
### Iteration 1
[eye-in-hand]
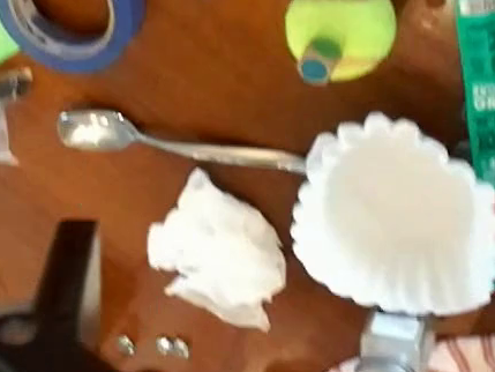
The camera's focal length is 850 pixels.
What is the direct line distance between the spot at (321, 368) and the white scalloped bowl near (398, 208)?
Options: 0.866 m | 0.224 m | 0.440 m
0.224 m
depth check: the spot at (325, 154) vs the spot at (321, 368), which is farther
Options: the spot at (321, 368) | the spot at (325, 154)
the spot at (321, 368)

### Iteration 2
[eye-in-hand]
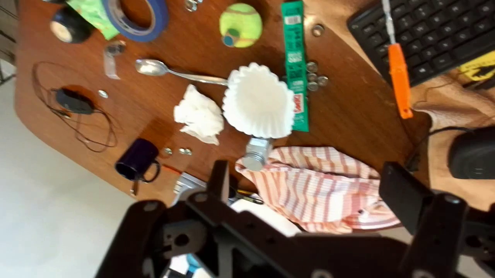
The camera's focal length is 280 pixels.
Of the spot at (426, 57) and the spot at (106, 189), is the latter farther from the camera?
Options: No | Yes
Yes

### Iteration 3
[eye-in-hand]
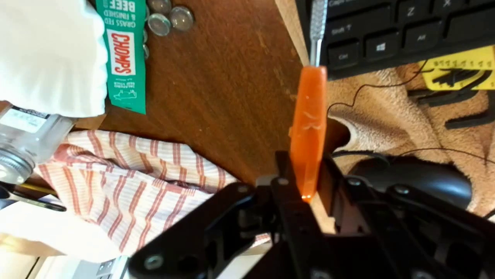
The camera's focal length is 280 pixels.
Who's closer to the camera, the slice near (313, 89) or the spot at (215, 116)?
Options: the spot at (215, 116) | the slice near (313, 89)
the slice near (313, 89)

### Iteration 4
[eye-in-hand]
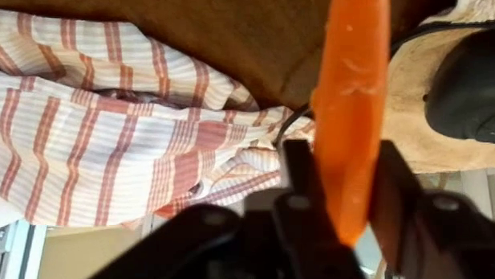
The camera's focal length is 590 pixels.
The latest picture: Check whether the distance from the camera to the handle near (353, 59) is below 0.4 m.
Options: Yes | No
Yes
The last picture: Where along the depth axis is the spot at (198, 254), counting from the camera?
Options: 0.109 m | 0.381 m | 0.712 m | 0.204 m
0.109 m

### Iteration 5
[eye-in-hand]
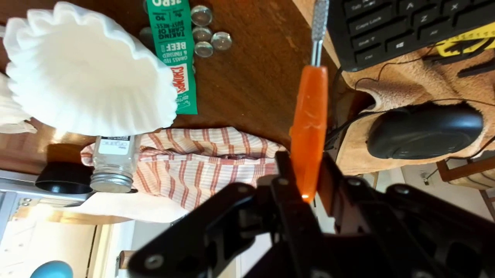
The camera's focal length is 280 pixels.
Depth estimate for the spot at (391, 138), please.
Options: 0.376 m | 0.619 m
0.376 m
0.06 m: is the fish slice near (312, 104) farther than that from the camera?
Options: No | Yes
Yes

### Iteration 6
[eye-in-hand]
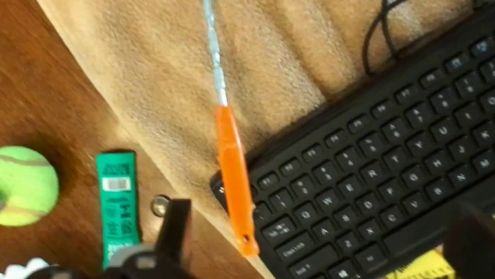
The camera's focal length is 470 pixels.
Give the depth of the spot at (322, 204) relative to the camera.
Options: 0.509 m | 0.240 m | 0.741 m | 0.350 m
0.350 m
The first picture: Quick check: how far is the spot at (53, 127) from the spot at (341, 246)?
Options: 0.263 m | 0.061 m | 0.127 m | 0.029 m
0.263 m
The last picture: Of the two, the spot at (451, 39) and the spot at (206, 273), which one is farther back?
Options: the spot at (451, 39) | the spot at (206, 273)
the spot at (206, 273)
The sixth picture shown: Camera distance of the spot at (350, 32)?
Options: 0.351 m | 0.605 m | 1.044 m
0.351 m
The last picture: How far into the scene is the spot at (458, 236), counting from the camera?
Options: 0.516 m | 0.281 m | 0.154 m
0.154 m
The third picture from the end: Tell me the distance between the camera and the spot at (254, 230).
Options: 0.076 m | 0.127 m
0.127 m
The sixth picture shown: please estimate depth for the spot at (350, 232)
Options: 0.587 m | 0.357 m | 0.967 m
0.357 m
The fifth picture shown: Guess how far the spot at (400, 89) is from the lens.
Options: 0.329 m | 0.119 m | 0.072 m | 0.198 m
0.329 m
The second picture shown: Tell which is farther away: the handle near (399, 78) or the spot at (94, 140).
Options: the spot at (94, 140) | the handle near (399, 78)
the spot at (94, 140)
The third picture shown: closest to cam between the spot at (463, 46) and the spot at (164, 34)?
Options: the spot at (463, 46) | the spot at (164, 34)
the spot at (463, 46)
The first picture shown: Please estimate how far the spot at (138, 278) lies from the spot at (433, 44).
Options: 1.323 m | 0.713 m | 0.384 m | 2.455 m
0.384 m
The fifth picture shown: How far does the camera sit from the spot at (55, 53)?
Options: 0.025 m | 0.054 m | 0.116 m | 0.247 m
0.247 m
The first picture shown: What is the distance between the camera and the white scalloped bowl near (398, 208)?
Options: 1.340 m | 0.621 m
0.621 m
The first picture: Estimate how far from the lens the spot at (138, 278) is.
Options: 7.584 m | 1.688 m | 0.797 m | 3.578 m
0.797 m
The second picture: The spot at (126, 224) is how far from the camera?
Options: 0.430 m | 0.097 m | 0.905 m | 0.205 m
0.097 m
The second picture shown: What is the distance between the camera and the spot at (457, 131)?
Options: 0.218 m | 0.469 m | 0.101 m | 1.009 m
0.469 m
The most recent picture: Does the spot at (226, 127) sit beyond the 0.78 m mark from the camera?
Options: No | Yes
No
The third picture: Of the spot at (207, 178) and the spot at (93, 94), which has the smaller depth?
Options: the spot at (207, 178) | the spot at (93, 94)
the spot at (93, 94)
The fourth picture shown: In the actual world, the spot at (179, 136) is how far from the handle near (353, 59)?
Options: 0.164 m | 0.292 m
0.292 m
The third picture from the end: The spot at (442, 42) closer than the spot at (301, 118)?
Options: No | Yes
Yes
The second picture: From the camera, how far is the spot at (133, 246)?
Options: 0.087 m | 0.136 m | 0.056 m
0.087 m
